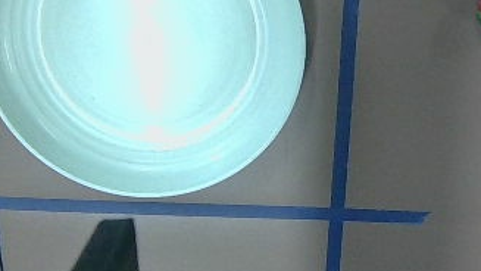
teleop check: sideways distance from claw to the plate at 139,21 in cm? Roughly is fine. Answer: left 11
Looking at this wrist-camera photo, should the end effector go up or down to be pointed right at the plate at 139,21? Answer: up
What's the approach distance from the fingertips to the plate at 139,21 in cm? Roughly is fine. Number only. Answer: 27
